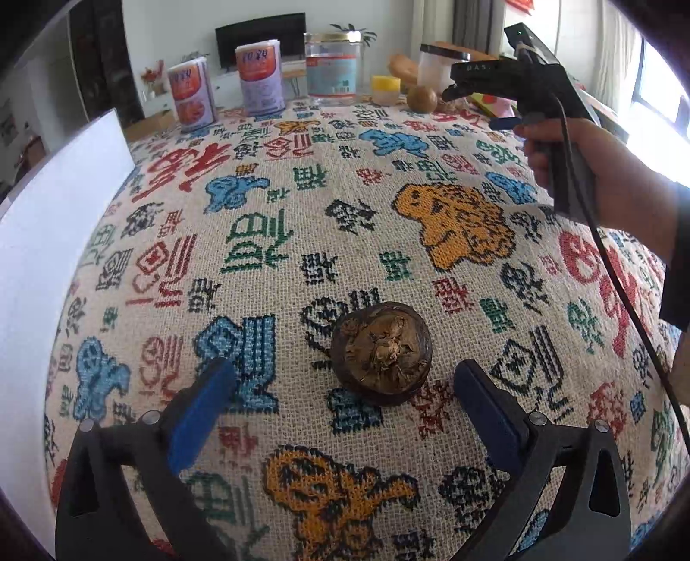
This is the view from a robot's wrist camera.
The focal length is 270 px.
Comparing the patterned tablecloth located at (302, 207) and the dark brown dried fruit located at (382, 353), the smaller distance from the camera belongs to the dark brown dried fruit.
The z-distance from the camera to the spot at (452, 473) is 8.3 centimetres.
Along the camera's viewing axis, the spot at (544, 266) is 14.9 centimetres out.
